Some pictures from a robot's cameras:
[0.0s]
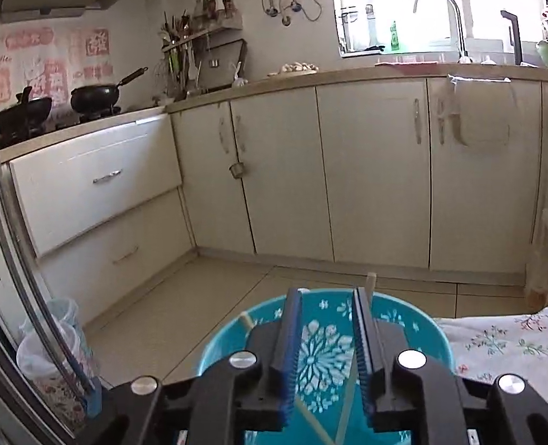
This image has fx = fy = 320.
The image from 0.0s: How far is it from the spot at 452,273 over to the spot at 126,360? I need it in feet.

3.9 feet.

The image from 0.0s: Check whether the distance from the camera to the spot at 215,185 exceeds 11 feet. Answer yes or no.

No.

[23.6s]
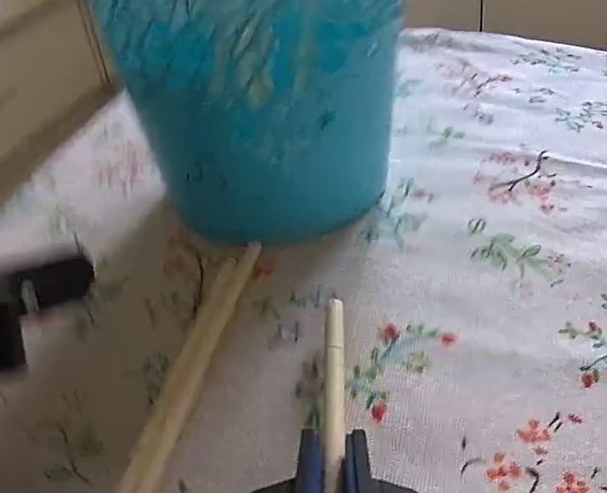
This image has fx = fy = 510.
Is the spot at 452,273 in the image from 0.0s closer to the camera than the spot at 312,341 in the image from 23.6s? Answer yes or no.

No.

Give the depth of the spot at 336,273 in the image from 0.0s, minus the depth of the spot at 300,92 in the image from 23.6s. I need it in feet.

3.6 feet.

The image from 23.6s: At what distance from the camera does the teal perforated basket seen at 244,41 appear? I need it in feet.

0.5 feet.

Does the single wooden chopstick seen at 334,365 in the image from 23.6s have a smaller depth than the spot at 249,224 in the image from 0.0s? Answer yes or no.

Yes.

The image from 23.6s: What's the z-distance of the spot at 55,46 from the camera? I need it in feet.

4.1 feet.

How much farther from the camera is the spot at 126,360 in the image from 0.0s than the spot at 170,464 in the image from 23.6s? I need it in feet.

2.8 feet.

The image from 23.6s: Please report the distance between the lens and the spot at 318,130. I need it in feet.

0.6 feet.

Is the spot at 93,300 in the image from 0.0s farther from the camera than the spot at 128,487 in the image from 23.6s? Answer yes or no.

Yes.

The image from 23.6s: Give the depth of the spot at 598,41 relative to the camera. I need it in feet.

2.8 feet.

